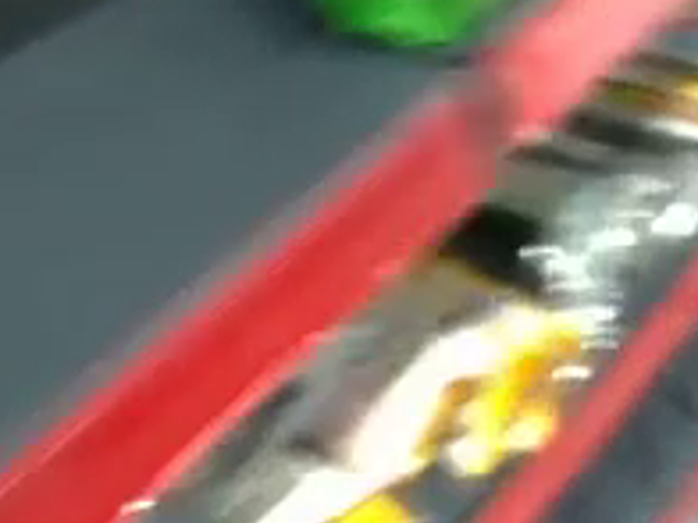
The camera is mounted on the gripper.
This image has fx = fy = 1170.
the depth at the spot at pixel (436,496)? It's about 80.7 cm away.
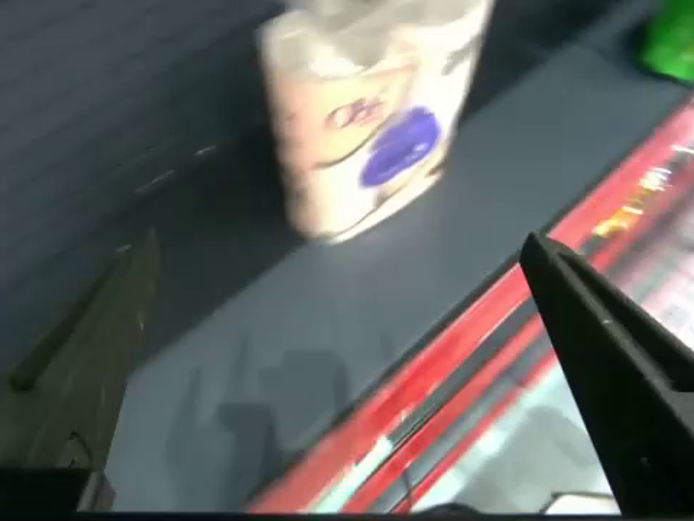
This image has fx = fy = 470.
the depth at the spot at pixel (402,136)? It's about 34.8 cm away.
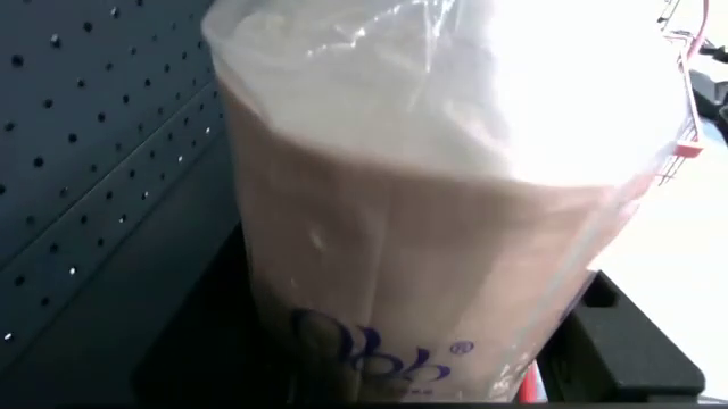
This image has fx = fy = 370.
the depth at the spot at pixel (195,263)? It's about 27.8 cm away.
